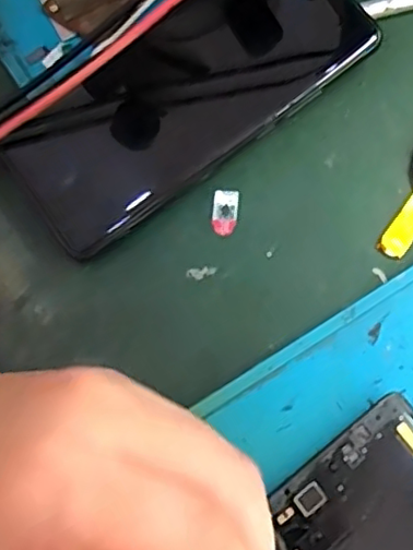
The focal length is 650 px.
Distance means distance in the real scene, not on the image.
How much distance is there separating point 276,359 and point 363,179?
0.087 metres

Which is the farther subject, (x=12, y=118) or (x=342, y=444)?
(x=12, y=118)

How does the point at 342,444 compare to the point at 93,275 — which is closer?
the point at 342,444

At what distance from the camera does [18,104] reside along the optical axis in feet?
0.912

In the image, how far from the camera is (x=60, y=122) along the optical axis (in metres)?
0.304

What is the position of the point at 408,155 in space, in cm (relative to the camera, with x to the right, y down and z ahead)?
(9.0, -5.3, 27.6)

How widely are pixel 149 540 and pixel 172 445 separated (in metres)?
0.027

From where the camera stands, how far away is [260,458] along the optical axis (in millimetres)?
252

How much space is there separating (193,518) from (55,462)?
37 millimetres

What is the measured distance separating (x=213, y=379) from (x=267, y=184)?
87 mm

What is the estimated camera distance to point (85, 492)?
0.529ft

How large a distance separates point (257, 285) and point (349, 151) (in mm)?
73

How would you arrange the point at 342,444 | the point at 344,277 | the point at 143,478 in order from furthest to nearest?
the point at 344,277, the point at 342,444, the point at 143,478

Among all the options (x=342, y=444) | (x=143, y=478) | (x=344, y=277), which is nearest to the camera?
(x=143, y=478)

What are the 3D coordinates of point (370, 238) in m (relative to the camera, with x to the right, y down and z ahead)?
(0.071, -0.016, 0.270)

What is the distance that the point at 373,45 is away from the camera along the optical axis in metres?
0.274

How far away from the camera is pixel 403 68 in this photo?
287mm

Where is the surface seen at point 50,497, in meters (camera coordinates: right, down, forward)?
(-0.035, 0.051, 0.160)

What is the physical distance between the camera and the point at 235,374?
26.1 cm

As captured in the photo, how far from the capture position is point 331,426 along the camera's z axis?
251mm

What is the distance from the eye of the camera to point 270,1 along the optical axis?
466 millimetres

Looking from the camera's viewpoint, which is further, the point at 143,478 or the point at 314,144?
the point at 314,144

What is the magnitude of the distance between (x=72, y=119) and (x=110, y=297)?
0.294 ft
